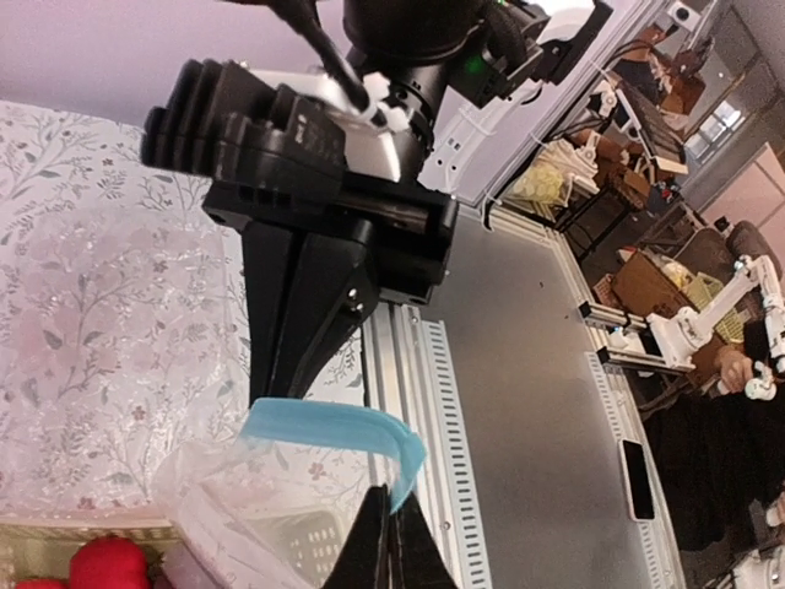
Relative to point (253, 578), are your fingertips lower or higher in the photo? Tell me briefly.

The fingertips are higher in the photo.

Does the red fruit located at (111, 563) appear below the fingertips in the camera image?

Yes.

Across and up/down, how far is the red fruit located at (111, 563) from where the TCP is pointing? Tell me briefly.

Just 19.1 centimetres to the left and 16.9 centimetres down.

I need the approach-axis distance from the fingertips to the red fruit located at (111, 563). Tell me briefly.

3.7 centimetres forward.

